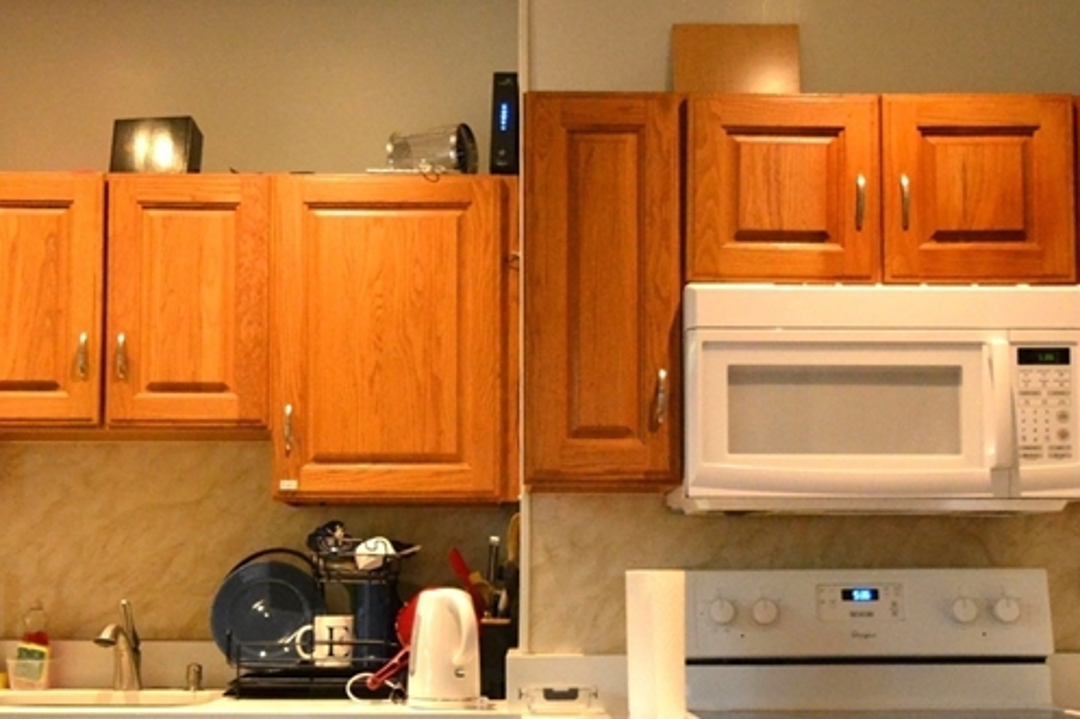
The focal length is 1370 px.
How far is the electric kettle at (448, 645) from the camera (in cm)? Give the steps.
Edges: (443, 587), (443, 703)
True size ≈ 23.5 cm
Size in the image = 703 − 587 = 116 px
Depth = focal length × true size / size in the image = 1370 × 23.5 / 116 = 277.5 cm
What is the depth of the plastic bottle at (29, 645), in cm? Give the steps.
Edges: (37, 601), (36, 690)
True size ≈ 20.7 cm
Size in the image = √((37 − 36)² + (690 − 601)²) = 89 px
Depth = focal length × true size / size in the image = 1370 × 20.7 / 89 = 318.6 cm
